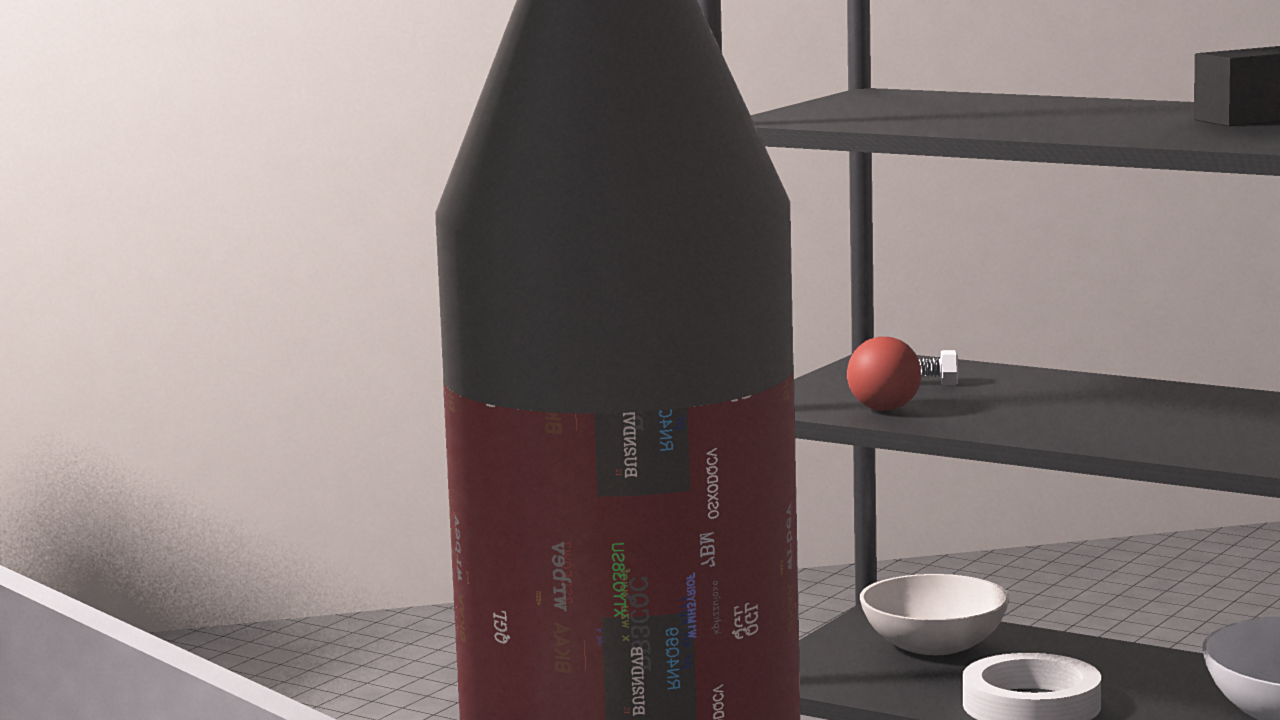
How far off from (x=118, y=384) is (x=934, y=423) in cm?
188.5

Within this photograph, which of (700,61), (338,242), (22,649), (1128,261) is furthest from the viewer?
(1128,261)

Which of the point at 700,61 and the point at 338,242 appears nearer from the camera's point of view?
the point at 700,61

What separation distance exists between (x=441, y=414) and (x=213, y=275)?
1.234ft

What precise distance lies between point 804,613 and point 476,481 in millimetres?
3157

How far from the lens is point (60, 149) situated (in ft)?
11.57

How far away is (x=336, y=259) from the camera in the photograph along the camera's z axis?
3639mm

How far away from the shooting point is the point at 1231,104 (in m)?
1.88

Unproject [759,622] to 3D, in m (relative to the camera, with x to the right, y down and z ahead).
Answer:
(0.025, 0.056, 0.558)

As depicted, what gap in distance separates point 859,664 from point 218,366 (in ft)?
5.63

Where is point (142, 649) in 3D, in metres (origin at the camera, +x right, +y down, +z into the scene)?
(-0.119, 0.069, 0.632)

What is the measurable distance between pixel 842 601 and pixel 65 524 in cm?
108.8

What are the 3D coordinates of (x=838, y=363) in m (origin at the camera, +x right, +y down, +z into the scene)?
(0.164, 0.003, 2.175)

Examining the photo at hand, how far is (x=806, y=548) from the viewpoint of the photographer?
388.3cm

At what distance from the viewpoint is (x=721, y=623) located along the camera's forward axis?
0.55 m

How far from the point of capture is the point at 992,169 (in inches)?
150.49

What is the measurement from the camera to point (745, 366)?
54.4 centimetres

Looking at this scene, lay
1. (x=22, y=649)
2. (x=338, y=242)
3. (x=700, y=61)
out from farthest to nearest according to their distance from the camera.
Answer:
(x=338, y=242) > (x=22, y=649) > (x=700, y=61)

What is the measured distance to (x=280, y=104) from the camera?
3.58m

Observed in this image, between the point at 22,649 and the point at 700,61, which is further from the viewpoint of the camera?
the point at 22,649

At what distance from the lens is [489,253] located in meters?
0.54

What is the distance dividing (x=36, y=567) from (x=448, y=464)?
10.433 feet
